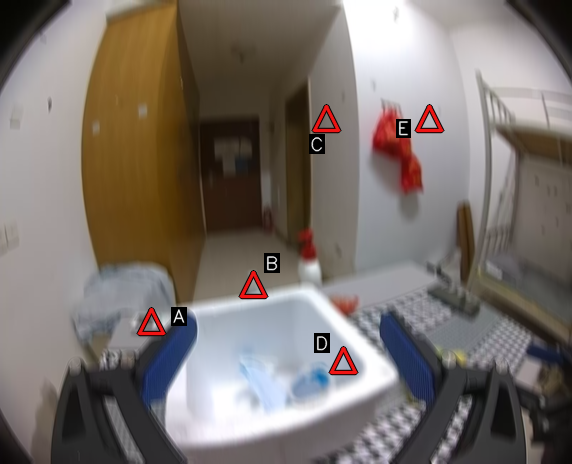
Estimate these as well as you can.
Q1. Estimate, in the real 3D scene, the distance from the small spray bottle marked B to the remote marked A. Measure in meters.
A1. 0.27 m

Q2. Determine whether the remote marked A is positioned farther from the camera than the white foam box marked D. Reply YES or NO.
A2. YES

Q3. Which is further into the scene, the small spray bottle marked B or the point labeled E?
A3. the point labeled E

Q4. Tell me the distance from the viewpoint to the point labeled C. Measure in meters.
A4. 1.61 m

